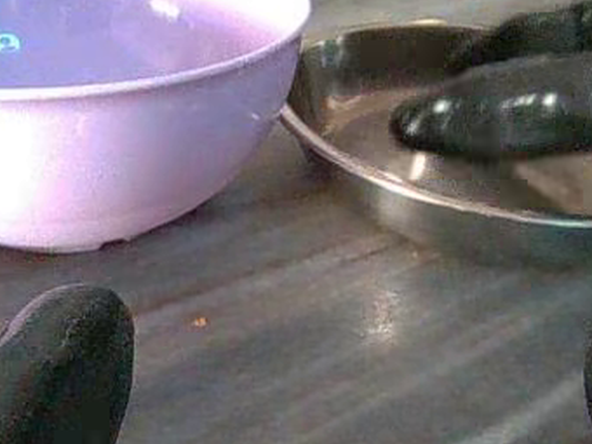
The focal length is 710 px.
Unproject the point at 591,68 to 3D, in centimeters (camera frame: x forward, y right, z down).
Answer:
(19.7, 8.2, -4.2)

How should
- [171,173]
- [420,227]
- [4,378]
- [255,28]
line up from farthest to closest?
[255,28] > [420,227] > [171,173] > [4,378]

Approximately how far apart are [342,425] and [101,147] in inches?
3.17

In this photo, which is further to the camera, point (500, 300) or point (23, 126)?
point (500, 300)

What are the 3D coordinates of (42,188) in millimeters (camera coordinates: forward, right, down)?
(162, -57, -7)

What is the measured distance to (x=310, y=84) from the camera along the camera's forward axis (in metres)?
0.270

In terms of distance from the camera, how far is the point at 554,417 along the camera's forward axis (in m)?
0.156

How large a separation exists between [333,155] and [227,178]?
34 mm

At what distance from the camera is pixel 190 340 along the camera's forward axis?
168 millimetres

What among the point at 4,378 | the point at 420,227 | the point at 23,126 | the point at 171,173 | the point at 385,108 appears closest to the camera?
the point at 4,378

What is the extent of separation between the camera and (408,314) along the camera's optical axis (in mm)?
182

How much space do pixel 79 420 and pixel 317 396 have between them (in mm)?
86

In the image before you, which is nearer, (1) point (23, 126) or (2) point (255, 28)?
(1) point (23, 126)

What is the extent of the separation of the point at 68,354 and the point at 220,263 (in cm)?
11.7

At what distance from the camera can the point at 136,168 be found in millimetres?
167

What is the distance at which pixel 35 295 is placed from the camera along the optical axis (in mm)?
178

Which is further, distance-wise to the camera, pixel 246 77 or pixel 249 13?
pixel 249 13

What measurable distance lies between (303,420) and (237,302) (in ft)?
0.137

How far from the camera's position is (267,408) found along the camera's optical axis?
0.153 metres

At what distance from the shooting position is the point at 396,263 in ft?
0.654

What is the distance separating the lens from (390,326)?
178 mm

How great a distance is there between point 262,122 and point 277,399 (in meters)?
0.074

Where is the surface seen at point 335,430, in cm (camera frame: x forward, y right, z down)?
(14.9, 0.9, 4.5)
